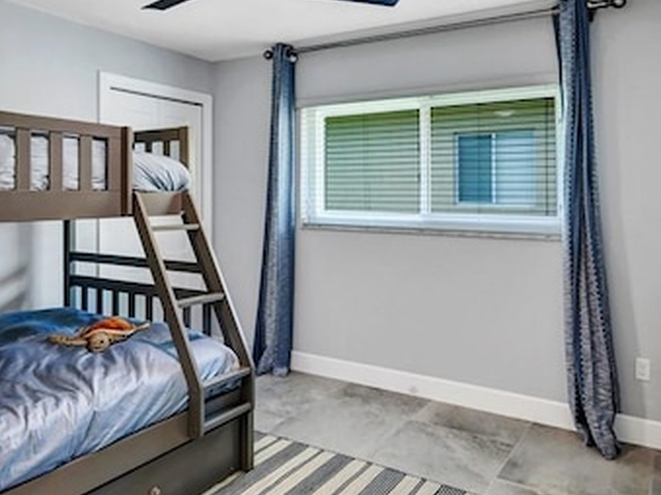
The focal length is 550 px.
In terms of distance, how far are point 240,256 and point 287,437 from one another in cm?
158

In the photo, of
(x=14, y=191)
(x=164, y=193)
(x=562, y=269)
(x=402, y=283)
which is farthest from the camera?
(x=402, y=283)

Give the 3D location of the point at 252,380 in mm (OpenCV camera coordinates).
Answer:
(-359, 601, 2602)

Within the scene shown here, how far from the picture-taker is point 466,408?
337cm

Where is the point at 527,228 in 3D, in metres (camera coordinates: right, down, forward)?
(1.11, -0.12, 3.16)

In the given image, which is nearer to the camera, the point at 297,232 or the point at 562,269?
the point at 562,269

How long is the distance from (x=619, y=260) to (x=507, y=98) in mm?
1071

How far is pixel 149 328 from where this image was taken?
2618 millimetres

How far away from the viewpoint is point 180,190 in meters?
2.63

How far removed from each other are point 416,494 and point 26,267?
7.78ft

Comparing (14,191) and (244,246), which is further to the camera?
(244,246)

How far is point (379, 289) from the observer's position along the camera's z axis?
363cm

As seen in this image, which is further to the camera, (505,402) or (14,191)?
(505,402)

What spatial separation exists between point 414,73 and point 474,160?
0.66 m

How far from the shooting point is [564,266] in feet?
9.49

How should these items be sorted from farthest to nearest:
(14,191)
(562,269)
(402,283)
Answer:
(402,283)
(562,269)
(14,191)

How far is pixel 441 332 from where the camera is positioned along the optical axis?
3.43m

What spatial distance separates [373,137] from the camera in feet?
12.0

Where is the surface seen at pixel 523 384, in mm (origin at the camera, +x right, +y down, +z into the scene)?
(1078, 755, 3207)

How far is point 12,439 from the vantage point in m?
1.72

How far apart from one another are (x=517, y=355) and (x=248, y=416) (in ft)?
5.12

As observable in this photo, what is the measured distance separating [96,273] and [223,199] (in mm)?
1092

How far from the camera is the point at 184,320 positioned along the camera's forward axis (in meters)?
2.58
